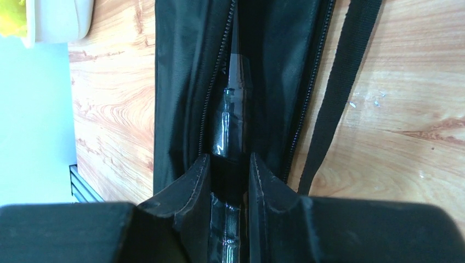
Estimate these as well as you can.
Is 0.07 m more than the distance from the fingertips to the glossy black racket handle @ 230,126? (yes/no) Yes.
